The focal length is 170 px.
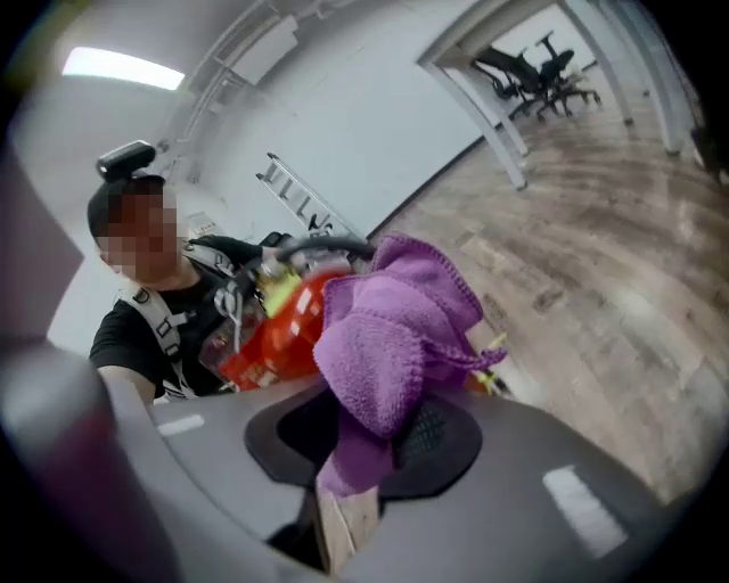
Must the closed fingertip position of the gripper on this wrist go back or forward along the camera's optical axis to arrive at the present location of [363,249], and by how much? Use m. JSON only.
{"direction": "forward", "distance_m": 0.027}

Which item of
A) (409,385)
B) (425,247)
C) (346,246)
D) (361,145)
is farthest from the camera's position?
(361,145)

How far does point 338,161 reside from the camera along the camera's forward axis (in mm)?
1958

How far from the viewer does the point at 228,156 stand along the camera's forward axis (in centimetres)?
184.3

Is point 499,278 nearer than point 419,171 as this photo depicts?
Yes

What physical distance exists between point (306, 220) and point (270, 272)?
245.6 cm

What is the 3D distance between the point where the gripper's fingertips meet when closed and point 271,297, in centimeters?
9.7

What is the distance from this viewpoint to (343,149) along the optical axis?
1.88 metres

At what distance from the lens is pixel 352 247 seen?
0.426 feet

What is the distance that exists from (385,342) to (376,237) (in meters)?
2.46

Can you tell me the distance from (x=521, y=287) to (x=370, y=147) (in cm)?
236.7

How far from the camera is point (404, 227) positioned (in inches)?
66.28

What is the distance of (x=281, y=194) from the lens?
83.05 inches

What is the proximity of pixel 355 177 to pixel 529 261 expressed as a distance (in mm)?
2268

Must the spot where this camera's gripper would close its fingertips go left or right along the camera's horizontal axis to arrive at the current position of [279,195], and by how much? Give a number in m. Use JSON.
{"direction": "left", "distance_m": 1.251}

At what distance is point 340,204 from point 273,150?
1.26 meters

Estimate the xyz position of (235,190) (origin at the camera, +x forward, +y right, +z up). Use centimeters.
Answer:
(213.5, -212.8, 155.0)

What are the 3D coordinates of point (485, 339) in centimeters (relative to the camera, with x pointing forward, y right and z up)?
(37.5, 29.3, -13.1)

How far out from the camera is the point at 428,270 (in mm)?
100

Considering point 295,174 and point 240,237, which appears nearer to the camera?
point 295,174

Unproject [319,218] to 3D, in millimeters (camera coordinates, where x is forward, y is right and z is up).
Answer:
(2224, -672, 956)

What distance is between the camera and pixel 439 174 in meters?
1.98

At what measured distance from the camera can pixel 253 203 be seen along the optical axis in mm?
2246

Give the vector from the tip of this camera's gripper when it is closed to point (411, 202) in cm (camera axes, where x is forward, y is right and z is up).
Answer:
(210.0, 60.3, 123.7)

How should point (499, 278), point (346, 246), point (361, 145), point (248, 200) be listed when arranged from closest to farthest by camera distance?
point (346, 246) < point (499, 278) < point (361, 145) < point (248, 200)

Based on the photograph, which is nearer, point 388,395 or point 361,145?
point 388,395

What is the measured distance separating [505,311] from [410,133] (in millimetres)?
2441
